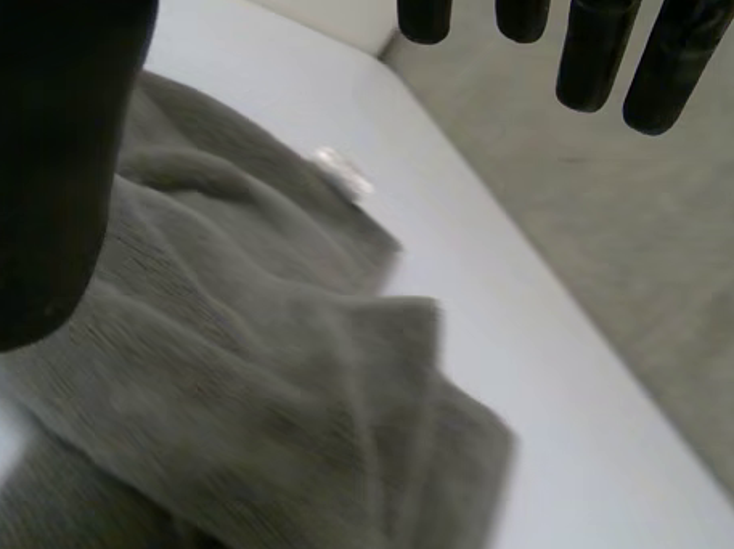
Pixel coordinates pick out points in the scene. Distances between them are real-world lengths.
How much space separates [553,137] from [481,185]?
4.27 inches

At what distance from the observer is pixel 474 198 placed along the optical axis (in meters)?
0.750

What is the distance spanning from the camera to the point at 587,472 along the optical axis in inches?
18.42

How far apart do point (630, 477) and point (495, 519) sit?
0.599 ft

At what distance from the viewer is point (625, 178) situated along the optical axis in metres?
0.665

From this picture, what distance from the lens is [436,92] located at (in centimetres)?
87.7

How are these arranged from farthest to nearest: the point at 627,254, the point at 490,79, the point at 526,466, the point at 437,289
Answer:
the point at 490,79, the point at 627,254, the point at 437,289, the point at 526,466

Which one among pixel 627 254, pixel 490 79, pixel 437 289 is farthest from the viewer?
pixel 490 79

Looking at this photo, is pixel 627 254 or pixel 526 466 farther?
pixel 627 254

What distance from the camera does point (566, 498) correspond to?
0.432 meters

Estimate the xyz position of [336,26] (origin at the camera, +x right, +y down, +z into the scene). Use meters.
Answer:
(-0.042, -0.343, 0.870)

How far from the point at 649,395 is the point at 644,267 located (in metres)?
0.131

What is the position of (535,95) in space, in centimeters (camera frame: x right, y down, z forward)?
(20.6, -21.8, 75.7)

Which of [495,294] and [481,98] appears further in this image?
[481,98]

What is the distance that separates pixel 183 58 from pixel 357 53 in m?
0.378

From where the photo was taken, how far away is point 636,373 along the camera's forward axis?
25.22 inches

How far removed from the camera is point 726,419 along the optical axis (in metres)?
0.576

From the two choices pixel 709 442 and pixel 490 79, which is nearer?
pixel 709 442

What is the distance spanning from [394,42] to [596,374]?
582mm

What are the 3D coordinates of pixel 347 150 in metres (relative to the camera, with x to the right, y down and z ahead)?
(-0.019, -0.124, 0.632)

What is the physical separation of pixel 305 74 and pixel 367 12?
218 mm

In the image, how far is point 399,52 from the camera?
0.933 metres

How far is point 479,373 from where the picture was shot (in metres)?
0.475
